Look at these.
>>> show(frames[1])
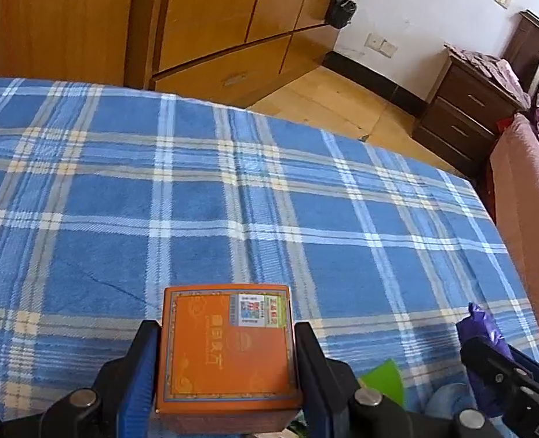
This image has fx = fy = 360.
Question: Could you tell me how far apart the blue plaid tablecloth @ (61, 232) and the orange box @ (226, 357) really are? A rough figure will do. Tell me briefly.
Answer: About 13 cm, straight-line.

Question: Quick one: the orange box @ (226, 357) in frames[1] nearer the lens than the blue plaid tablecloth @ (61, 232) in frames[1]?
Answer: Yes.

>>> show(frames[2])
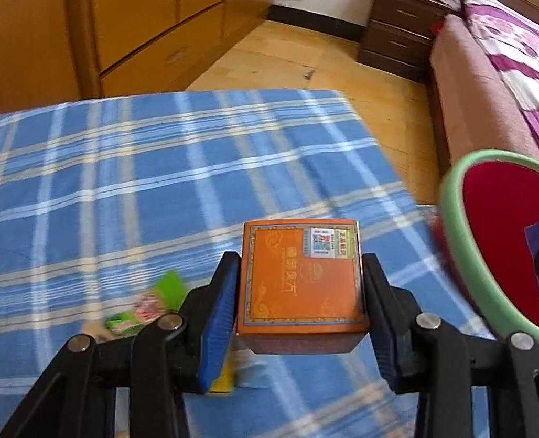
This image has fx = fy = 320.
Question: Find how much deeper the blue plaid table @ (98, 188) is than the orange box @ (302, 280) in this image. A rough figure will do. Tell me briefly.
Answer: Close to 15 cm.

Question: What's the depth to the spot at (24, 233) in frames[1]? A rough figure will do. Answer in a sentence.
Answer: Its depth is about 17 cm.

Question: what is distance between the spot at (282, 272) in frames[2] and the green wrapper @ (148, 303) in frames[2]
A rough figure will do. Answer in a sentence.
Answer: It's about 13 cm.

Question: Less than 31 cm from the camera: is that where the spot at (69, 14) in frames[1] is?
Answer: No.

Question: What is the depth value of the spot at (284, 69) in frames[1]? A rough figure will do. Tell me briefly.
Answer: About 147 cm.

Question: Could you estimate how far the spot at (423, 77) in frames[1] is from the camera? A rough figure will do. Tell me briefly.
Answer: Roughly 186 cm.

